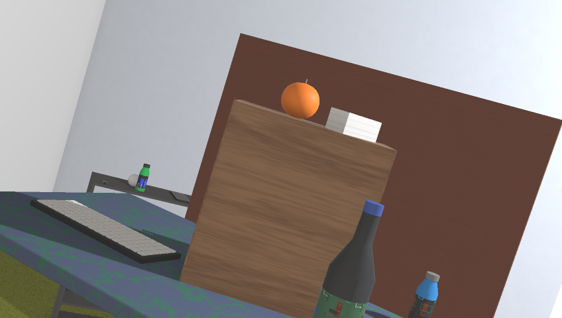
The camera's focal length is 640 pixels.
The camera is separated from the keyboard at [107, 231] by 1.42 m.
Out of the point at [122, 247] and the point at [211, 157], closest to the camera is the point at [122, 247].
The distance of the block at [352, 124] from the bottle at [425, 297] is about 0.44 m.
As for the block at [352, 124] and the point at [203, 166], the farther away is the point at [203, 166].
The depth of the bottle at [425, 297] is 1.43 m.
